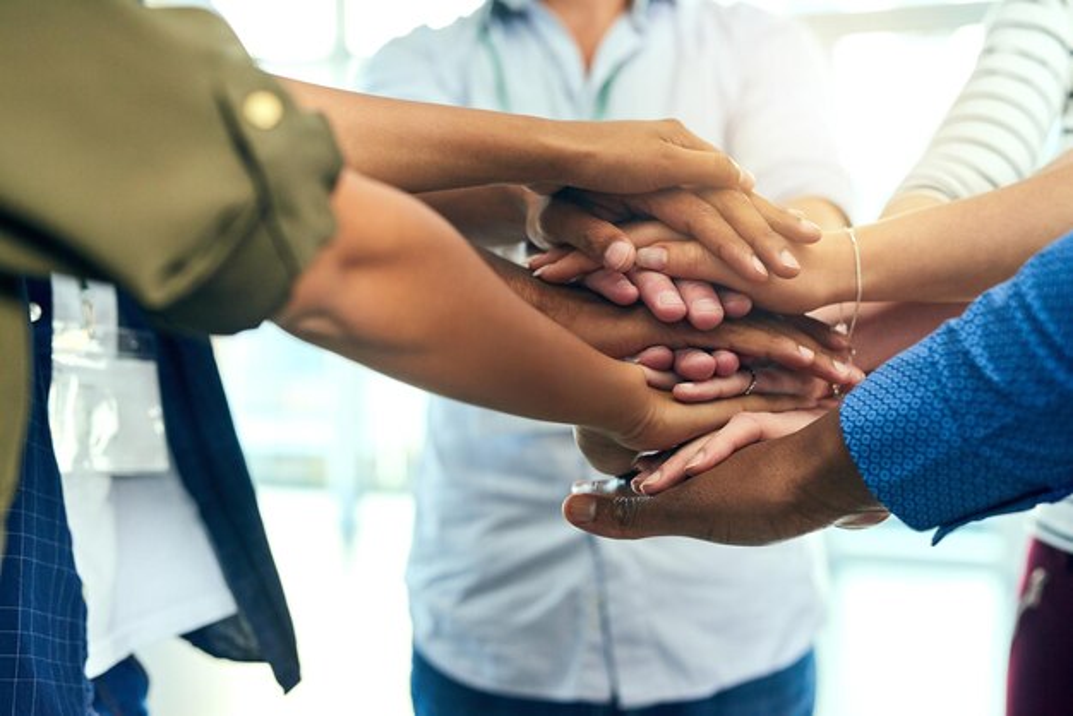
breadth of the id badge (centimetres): 7.9
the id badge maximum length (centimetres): 14.1
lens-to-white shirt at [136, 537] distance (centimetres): 116.3
